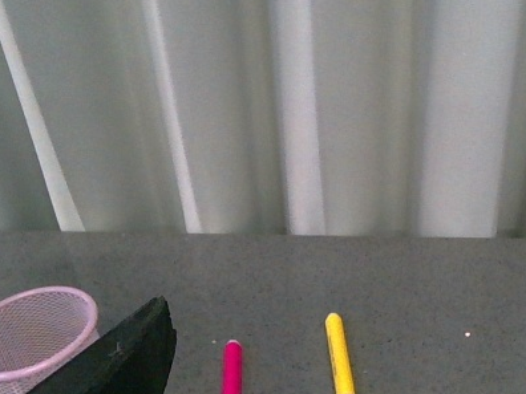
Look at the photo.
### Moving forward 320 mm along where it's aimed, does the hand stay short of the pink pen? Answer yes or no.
No

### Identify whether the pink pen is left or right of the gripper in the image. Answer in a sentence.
To bring the tool in line with the pink pen, nudge it left.

